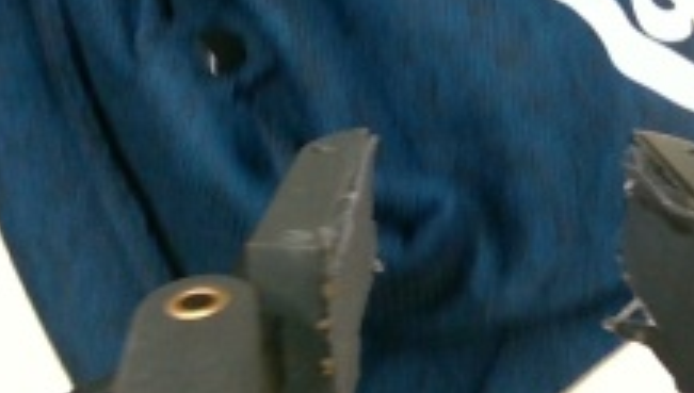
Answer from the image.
**Out of point (11, 161) and the garment at (369, 33), which is closer in?**
The garment at (369, 33).

**Which is further into the scene, point (420, 269) or point (350, 308)?**
Point (420, 269).

**Point (574, 305) and point (292, 209): which of them is farther from the lens?**
Point (574, 305).

**What's the range from the camera to point (593, 84), in cm?**
16.0 centimeters.

**What's the depth to point (641, 378), in cm?**
17.4 centimeters.

